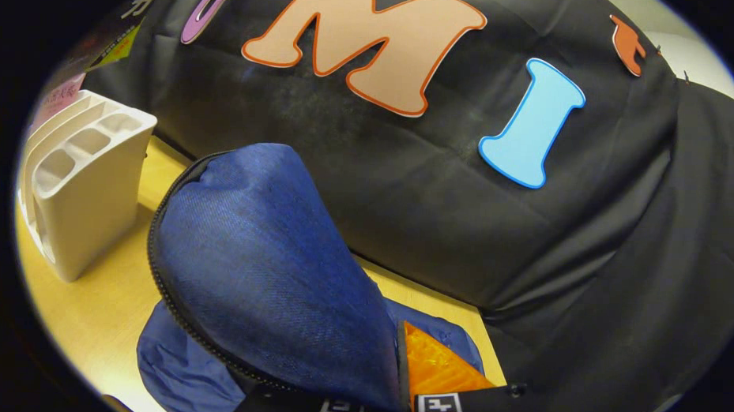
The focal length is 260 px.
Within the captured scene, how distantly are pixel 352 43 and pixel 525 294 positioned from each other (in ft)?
2.366

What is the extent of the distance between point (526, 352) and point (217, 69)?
3.868ft

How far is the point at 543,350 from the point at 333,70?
3.274 feet

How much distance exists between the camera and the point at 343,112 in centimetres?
41.9

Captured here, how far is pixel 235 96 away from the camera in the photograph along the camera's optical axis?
16.59 inches

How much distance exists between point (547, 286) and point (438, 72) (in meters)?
0.608

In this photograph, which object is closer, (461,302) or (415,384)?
(415,384)

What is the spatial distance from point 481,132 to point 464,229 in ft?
0.707

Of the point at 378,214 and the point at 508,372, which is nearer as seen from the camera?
the point at 378,214

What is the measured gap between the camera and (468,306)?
550mm

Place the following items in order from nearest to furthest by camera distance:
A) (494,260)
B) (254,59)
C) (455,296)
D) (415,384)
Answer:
(415,384)
(254,59)
(494,260)
(455,296)

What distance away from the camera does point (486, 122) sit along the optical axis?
400 millimetres

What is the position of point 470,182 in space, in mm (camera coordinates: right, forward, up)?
(190, 439, 50)

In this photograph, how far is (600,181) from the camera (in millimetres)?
396

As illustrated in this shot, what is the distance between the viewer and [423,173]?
0.445 m

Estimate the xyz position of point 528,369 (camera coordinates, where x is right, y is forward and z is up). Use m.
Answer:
(0.503, 0.530, -0.602)

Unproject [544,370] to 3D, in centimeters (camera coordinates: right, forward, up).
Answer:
(53.1, 47.6, -57.8)

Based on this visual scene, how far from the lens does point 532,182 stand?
422mm

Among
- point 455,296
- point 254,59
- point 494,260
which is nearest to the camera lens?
point 254,59

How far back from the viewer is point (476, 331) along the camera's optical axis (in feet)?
1.497

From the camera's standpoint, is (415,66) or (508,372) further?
(508,372)

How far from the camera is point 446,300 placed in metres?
0.540

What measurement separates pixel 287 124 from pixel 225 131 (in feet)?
0.509
